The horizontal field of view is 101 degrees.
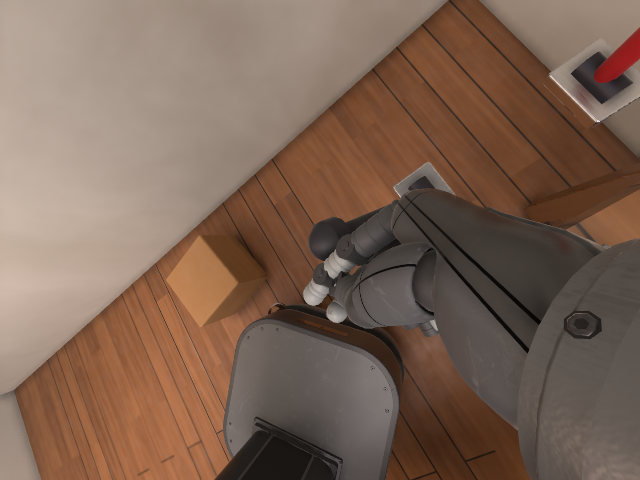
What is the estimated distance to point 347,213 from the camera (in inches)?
34.57

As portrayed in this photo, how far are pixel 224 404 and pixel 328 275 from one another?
3.833 ft

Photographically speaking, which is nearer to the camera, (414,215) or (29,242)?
(414,215)

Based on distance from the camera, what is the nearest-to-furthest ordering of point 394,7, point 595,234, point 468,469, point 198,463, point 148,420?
point 595,234 → point 394,7 → point 468,469 → point 198,463 → point 148,420

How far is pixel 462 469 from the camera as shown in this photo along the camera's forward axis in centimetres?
75.4

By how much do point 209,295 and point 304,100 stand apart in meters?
0.681

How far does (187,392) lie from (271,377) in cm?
66.5

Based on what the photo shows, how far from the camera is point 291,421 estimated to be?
2.194ft

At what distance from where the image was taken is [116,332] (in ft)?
4.162

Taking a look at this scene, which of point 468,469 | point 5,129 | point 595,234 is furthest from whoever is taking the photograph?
point 468,469

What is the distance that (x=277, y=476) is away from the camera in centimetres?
56.2

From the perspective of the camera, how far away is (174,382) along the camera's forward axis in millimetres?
1137

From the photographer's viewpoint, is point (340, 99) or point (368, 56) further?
point (340, 99)

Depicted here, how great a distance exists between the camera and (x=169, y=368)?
1148 millimetres

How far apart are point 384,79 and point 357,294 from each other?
93.3 centimetres

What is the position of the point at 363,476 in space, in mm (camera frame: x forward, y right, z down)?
(604, 100, 541)

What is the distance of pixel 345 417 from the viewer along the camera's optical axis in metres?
0.621

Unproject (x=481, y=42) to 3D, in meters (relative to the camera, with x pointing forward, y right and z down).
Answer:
(0.747, 0.457, -0.559)

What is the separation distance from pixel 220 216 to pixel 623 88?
3.494 feet

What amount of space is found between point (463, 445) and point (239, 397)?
2.130 feet

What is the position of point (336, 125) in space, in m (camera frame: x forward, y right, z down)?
(0.894, 0.056, -0.388)

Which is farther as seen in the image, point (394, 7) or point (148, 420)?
point (148, 420)

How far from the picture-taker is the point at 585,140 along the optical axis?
0.666 m
